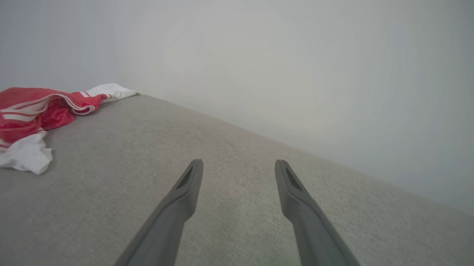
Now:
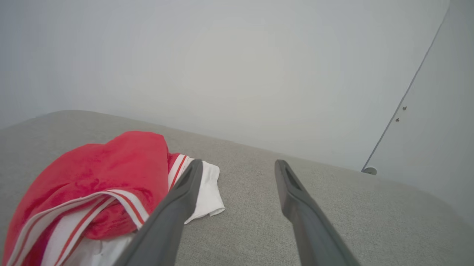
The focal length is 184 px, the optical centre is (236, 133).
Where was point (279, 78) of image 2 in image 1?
[404, 61]
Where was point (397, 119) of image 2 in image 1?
out of view
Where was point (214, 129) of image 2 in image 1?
[281, 128]
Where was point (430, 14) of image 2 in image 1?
out of view
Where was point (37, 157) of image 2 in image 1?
[65, 147]
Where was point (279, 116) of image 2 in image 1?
[389, 122]
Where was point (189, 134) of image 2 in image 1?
[249, 135]
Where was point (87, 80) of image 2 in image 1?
[147, 60]
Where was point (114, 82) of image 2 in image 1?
[172, 62]
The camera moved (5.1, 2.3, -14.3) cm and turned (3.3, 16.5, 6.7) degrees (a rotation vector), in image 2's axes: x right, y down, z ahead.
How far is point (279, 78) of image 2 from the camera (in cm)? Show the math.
In image 1: (404, 61)
Lens distortion: too large to triangulate
Estimated depth ≈ 51.9 cm
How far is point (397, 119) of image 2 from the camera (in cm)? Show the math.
In image 1: out of view, so can't triangulate
Estimated depth ≈ 54.3 cm
